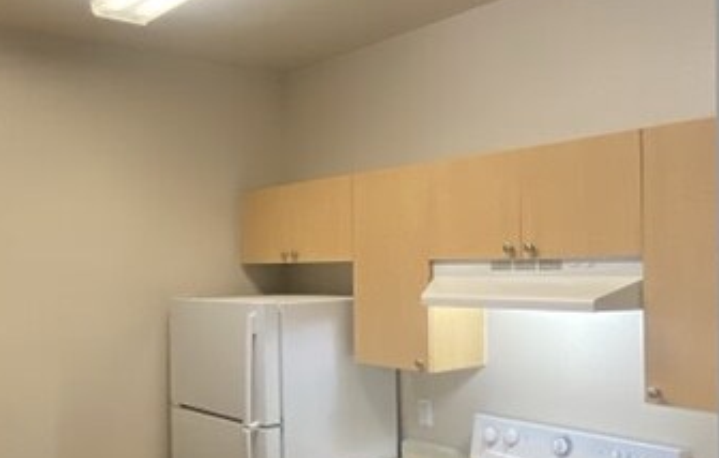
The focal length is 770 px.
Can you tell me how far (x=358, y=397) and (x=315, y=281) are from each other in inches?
30.8

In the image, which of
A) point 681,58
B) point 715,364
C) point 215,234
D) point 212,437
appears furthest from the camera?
point 215,234

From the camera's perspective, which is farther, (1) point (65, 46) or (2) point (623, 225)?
(1) point (65, 46)

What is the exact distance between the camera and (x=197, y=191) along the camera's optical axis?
3.62 metres

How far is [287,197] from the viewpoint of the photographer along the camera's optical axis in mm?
3460

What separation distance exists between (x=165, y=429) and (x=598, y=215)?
7.01 feet

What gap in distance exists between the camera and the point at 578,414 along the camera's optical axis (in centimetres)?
275

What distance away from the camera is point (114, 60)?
3364 mm

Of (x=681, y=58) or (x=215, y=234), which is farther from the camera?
(x=215, y=234)

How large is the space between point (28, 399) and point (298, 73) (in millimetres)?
2039

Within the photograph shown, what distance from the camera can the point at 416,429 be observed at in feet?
10.9

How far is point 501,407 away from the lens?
2985mm

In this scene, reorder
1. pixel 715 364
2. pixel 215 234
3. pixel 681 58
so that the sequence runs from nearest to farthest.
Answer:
pixel 715 364 < pixel 681 58 < pixel 215 234

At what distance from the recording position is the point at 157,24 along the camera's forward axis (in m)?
3.12

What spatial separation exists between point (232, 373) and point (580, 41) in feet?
5.77

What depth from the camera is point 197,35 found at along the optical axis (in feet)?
10.7

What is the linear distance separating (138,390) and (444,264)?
1517 millimetres

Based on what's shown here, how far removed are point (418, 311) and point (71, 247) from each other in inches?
58.6

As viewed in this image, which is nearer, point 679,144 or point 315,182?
point 679,144

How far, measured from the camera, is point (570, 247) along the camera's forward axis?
2.37 meters

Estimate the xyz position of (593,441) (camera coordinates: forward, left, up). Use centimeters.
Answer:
(266, -78, -72)

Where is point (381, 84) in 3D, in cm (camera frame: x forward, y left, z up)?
(353, -9, 64)

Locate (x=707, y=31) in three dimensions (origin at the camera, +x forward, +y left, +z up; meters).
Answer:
(2.50, -1.03, 0.59)
